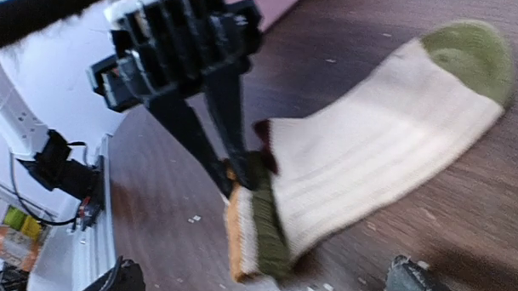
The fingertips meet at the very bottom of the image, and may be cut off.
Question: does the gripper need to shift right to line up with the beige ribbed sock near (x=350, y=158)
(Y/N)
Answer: Y

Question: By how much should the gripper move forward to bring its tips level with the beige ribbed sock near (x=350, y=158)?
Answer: It's 6.7 cm.

